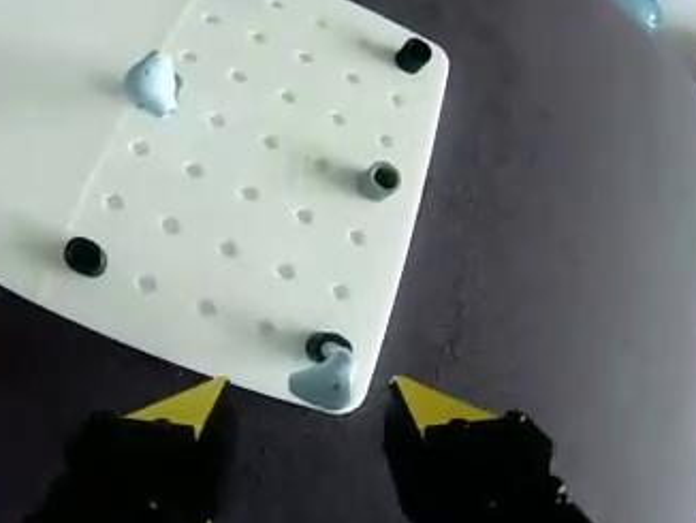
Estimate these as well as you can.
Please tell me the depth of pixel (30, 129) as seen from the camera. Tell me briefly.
In this image, the depth of pixel (30, 129) is roughly 12 centimetres.
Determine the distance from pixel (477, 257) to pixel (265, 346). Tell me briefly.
The direct distance between pixel (477, 257) and pixel (265, 346) works out to 10 centimetres.
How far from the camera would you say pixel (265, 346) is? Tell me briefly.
In this image, the depth of pixel (265, 346) is roughly 14 centimetres.
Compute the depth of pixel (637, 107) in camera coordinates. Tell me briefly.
The camera sees pixel (637, 107) at a depth of 26 centimetres.
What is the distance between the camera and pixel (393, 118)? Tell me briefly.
The distance between the lens and pixel (393, 118) is 17 centimetres.
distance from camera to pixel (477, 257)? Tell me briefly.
Pixel (477, 257) sits 18 centimetres from the camera.
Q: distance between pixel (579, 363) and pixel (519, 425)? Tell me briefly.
The direct distance between pixel (579, 363) and pixel (519, 425) works out to 14 centimetres.
